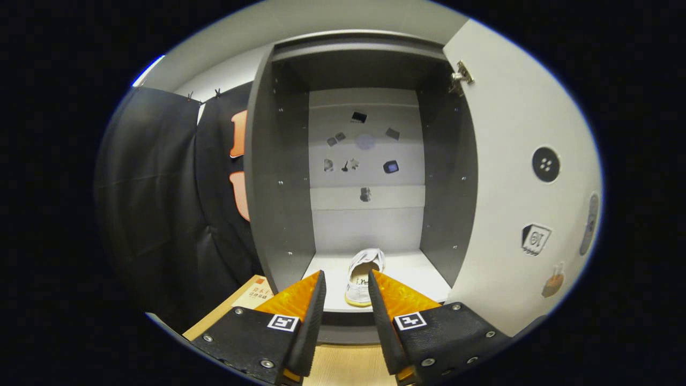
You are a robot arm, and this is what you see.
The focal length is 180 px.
Judging by depth only, is the spot at (355, 119) nearer to the viewer than the open shoe cabinet located at (279, 177)? (Y/N)
N
Of the two, the spot at (411, 190) and the spot at (259, 89), which one is farther back?
the spot at (411, 190)
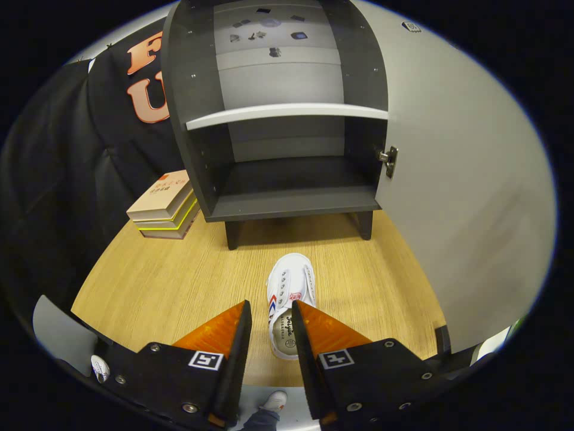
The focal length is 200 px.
Judging by depth only, is the spot at (372, 351) nearer to the viewer than the spot at (191, 201)? (Y/N)
Y
Of the two, the white shelf located at (284, 112) and the wooden table located at (165, 287), which one is farther back?
the wooden table
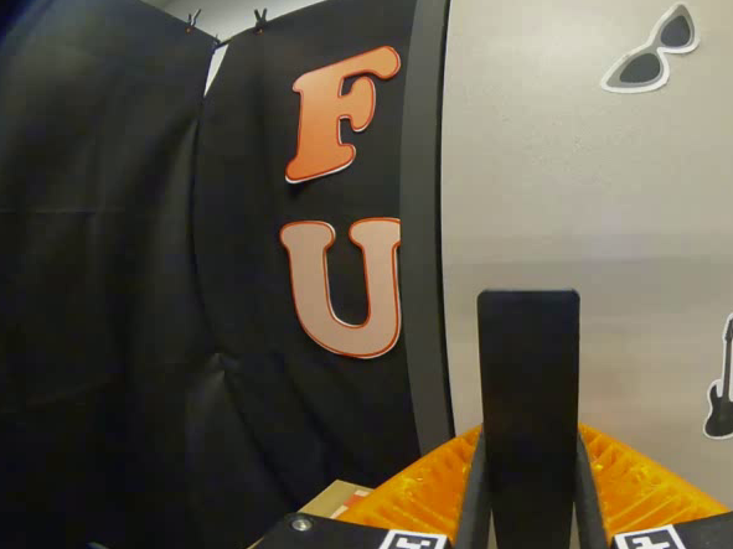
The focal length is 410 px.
Judging by depth only, is the spot at (433, 301) nearer to the viewer than the black upright handle located at (527, 379)? (Y/N)
N
Of the two, the spot at (396, 295) and the spot at (700, 156), which one is farther back?
the spot at (396, 295)
